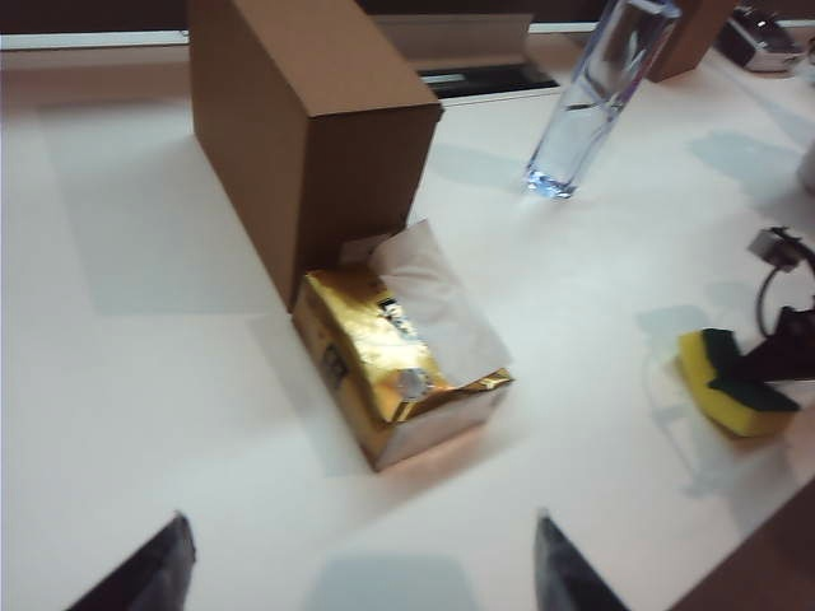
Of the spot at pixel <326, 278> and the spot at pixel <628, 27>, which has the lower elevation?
The spot at pixel <326, 278>
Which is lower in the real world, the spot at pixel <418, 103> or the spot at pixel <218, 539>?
The spot at pixel <218, 539>
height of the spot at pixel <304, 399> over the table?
Around 0.0 inches
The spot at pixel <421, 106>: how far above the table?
Around 6.9 inches
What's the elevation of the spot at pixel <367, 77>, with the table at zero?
Around 6.9 inches
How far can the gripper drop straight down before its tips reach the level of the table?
Around 10.1 inches
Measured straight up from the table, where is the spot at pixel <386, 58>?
Around 7.0 inches
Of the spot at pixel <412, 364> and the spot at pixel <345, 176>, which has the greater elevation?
The spot at pixel <345, 176>
